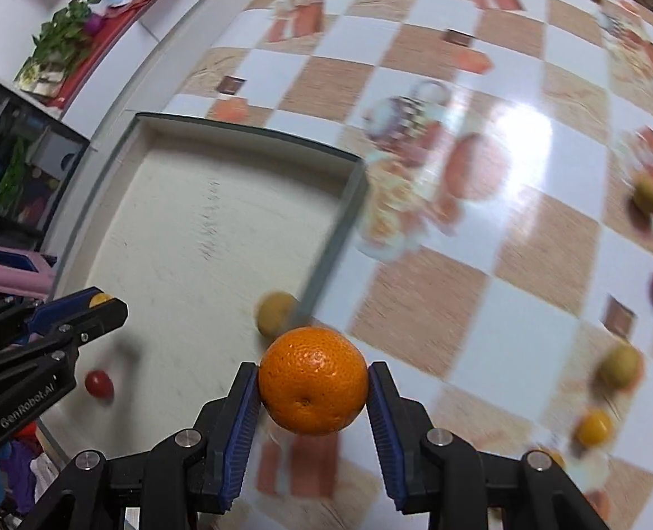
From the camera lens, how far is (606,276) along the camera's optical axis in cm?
16.4

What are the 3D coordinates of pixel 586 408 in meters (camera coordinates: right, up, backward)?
(0.156, -0.081, -0.148)

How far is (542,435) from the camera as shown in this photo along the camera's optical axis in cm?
15.3

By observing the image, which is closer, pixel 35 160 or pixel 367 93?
pixel 367 93

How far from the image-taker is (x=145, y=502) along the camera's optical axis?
0.047 metres

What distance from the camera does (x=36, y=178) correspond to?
102.3cm

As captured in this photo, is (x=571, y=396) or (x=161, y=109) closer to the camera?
(x=571, y=396)

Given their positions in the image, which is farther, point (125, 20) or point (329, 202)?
point (125, 20)

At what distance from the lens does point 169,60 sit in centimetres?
125.6

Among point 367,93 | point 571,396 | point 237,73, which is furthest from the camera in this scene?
point 237,73

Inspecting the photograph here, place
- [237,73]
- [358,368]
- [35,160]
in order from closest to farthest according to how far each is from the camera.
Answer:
[358,368], [237,73], [35,160]

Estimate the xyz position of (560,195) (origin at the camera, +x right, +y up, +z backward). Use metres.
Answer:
(0.153, 0.047, -0.184)

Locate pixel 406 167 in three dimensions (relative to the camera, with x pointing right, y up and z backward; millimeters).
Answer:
(53, 64, -217)

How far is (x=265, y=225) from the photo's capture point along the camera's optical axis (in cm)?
22.6

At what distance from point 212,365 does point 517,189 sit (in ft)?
0.751

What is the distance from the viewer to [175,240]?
241mm

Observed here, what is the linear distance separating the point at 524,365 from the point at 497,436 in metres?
0.043

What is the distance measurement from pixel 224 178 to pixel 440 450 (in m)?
0.230

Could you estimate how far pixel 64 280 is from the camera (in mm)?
237

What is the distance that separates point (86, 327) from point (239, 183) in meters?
0.144

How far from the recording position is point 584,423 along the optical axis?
0.139 metres

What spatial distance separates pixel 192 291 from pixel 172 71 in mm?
1432

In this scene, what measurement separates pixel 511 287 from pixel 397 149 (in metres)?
0.116
